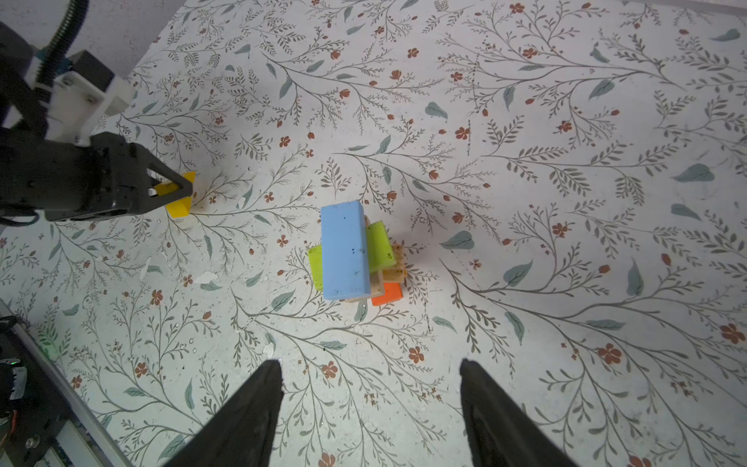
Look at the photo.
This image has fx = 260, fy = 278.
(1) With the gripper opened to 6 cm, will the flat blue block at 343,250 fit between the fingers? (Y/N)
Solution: Y
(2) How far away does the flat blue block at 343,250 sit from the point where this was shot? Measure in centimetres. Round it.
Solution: 17 cm
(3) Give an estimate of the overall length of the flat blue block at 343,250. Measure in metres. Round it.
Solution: 0.06 m
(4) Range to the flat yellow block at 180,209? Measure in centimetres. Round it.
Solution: 34 cm
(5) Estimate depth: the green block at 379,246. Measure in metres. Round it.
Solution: 0.19 m
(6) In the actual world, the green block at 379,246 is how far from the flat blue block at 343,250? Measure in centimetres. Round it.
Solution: 3 cm
